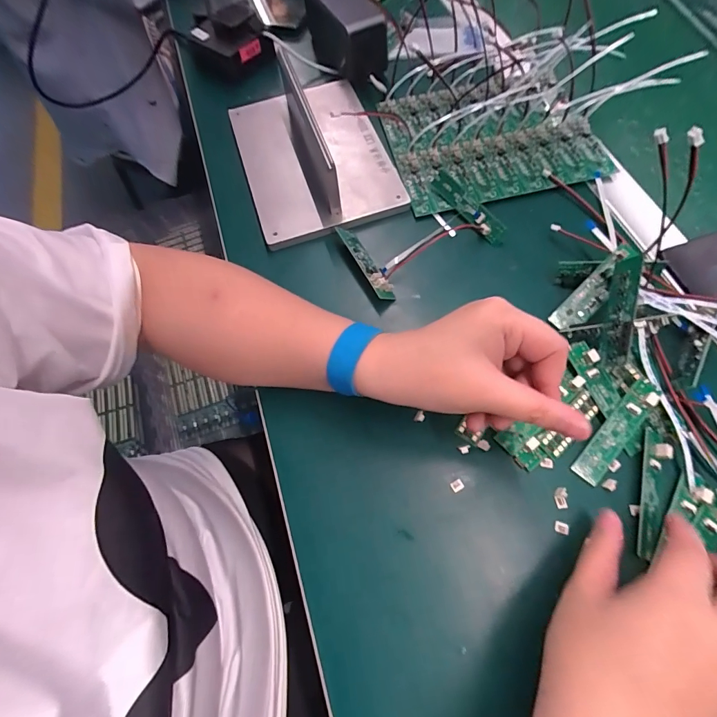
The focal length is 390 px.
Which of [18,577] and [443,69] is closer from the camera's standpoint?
[18,577]

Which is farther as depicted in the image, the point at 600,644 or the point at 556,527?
the point at 556,527

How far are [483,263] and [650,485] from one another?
0.679 ft

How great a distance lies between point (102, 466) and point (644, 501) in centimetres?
32.3

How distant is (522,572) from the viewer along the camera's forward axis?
0.794ft

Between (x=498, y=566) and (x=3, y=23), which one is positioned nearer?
(x=498, y=566)

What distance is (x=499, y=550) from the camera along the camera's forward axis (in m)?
0.248

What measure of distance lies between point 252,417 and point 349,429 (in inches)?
16.08

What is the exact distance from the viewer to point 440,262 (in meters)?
0.356

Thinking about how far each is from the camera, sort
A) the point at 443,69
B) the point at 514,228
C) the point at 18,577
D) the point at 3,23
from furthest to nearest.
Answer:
the point at 3,23
the point at 443,69
the point at 514,228
the point at 18,577

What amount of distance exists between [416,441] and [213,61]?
51.6 cm

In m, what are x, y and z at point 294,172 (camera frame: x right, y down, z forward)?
(-0.063, -0.185, 0.389)

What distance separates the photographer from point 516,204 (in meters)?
0.357

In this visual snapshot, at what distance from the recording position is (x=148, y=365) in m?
0.678

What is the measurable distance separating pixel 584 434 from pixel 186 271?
275 mm

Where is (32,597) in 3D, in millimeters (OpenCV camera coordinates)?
(-142, 104, 171)

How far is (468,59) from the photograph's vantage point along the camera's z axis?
1.254 ft

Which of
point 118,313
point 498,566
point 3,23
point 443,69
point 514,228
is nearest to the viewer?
point 498,566

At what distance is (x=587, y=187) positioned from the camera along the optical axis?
36.1 cm

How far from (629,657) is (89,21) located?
3.114 ft

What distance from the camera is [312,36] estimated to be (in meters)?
0.499

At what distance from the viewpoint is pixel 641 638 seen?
0.566 ft

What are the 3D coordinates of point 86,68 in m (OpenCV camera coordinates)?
(-0.466, -0.498, 0.671)
